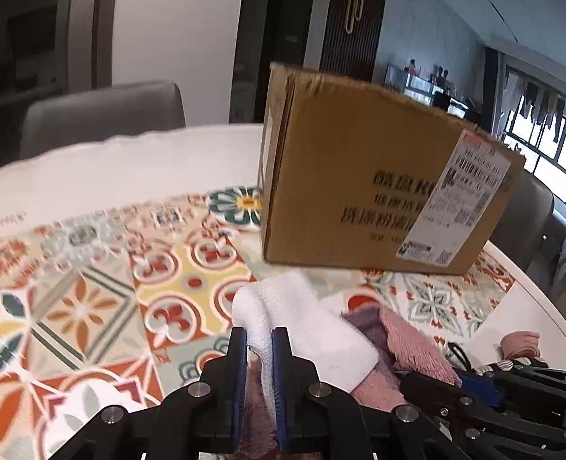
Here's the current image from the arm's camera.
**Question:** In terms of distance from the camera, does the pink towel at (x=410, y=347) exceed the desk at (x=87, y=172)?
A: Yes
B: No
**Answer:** B

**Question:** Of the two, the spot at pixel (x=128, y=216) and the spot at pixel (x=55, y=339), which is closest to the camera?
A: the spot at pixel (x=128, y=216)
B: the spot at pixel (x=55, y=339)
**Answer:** B

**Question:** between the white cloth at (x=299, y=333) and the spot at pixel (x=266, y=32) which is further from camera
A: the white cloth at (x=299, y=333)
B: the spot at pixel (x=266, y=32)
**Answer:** B

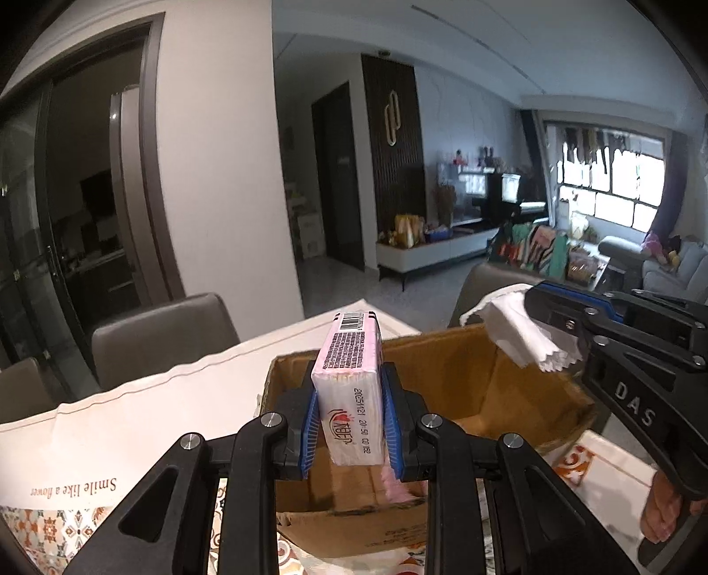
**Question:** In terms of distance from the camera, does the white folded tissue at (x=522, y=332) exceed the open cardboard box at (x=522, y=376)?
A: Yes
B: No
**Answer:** B

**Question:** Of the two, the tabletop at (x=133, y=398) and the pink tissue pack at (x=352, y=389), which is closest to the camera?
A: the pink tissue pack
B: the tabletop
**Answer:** A

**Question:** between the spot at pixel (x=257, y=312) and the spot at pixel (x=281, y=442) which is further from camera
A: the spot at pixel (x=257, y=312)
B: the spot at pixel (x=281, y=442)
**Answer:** A

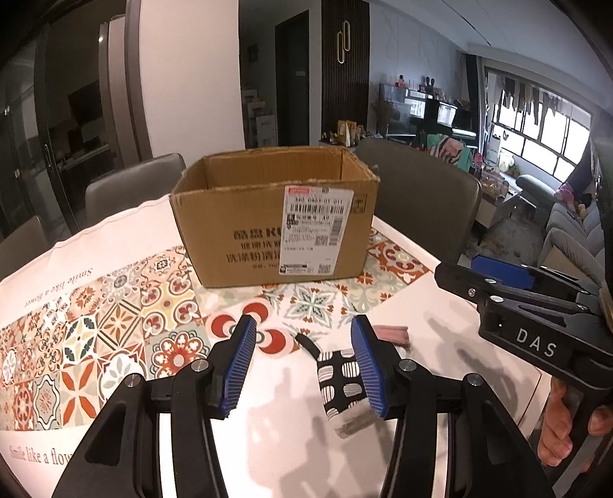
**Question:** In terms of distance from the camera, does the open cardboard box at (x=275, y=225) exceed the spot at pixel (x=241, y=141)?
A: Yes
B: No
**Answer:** B

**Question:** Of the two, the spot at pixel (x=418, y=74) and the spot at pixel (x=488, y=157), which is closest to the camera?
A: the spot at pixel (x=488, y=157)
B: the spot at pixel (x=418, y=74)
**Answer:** B

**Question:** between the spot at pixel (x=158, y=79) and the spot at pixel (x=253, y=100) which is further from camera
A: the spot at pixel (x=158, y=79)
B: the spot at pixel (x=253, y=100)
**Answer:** B

